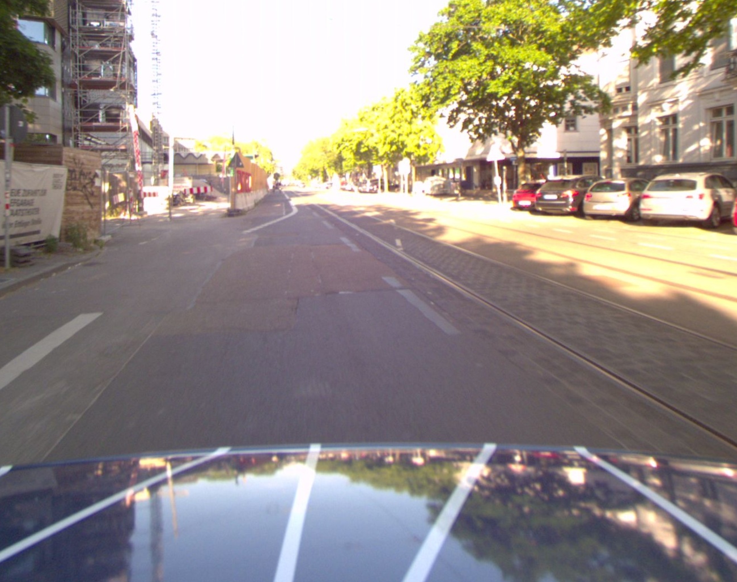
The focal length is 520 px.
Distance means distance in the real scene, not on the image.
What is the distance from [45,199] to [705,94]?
24.4m

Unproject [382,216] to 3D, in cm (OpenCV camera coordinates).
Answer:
(57, -357, 2390)

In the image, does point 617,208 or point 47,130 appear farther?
point 47,130

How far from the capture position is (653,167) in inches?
994

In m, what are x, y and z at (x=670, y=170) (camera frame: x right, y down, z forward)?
(13.41, -5.56, 23.96)

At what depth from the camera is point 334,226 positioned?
19.0 metres

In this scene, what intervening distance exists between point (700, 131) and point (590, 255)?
1520cm

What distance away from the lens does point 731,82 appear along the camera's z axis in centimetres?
1902

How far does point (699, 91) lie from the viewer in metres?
21.9

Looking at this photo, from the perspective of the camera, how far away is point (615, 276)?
9.53m

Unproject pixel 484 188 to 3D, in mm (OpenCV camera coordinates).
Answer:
(10125, -9350, 46196)

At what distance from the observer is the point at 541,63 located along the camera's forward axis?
20.4 meters

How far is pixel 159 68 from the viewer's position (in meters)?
31.1

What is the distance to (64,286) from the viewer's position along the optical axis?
8575 millimetres

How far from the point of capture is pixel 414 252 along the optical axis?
40.4 feet

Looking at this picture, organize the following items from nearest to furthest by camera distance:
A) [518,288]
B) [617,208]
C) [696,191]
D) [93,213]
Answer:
[518,288] → [93,213] → [696,191] → [617,208]

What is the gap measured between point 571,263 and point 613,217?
30.8 feet

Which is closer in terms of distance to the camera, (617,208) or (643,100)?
(617,208)

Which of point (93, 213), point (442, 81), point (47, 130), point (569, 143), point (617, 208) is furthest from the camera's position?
point (569, 143)

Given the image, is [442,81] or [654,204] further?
[442,81]

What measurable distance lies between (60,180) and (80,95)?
2412 centimetres

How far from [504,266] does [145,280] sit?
6.71 meters

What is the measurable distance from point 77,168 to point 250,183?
16974mm
